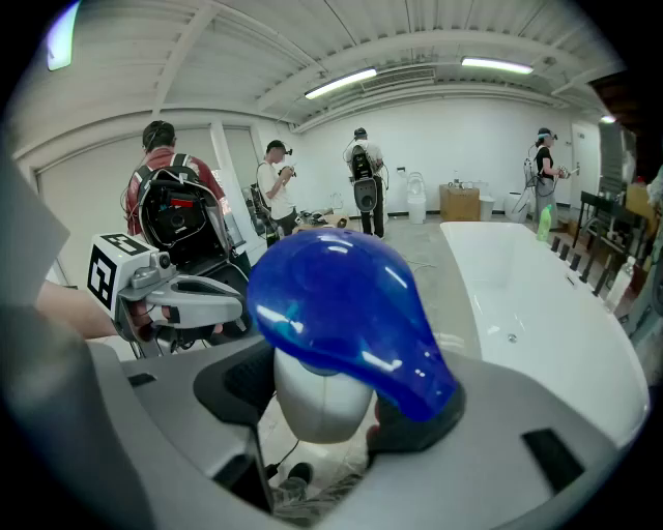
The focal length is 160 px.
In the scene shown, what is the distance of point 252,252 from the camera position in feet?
8.538

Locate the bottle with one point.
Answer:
(335, 310)

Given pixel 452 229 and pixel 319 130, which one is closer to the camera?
pixel 452 229

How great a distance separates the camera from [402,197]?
3.263 meters

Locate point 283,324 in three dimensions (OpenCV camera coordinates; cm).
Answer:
(-2.2, 3.0, 7.1)

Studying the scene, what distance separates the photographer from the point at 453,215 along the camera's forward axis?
2.299m

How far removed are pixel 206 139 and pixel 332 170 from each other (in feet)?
9.160

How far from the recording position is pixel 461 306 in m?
0.532

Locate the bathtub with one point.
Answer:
[538,301]

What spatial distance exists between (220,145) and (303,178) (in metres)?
2.101

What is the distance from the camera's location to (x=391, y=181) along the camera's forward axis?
126.46 inches

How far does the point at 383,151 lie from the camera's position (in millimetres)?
2952

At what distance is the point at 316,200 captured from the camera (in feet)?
13.679

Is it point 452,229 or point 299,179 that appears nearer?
point 452,229

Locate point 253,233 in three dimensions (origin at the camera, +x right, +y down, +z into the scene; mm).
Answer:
(-1337, -495, 2599)

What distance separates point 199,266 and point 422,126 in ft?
13.528

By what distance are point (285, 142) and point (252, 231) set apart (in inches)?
88.32

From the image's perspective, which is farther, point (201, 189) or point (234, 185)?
point (234, 185)

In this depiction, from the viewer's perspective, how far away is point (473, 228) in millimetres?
973
